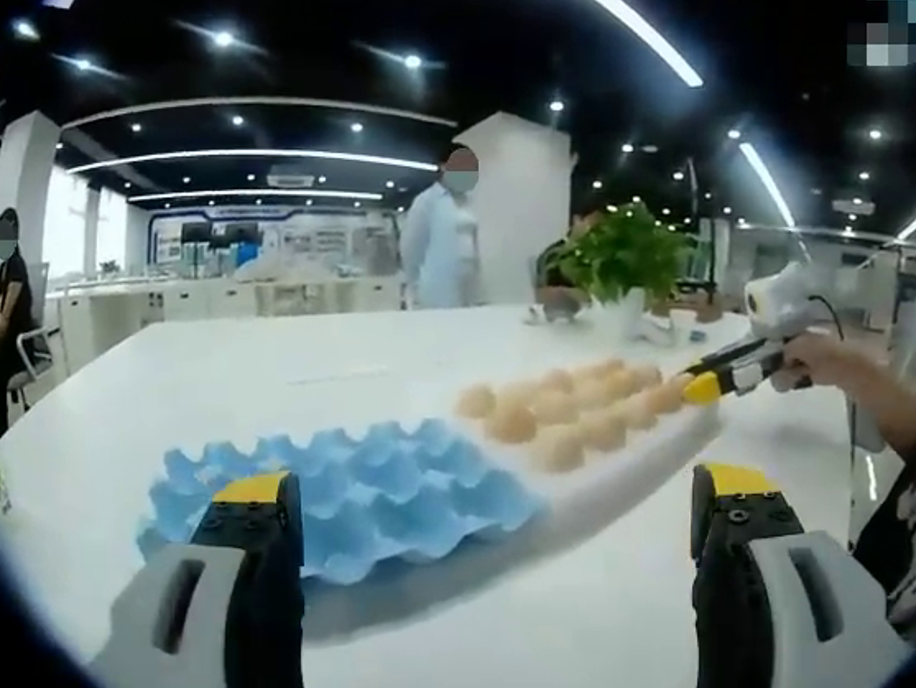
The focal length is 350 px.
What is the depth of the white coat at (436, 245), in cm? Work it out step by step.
True size: about 42.6 cm
Endpoints: (399, 248), (476, 243)
Size in the image = sqrt((476 - 399)^2 + (248 - 243)^2) = 77 px
Depth = focal length * true size / size in the image = 350 * 42.6 / 77 = 193.6 cm
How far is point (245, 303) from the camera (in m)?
2.104
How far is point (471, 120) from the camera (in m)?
3.886
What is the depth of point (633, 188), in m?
4.600
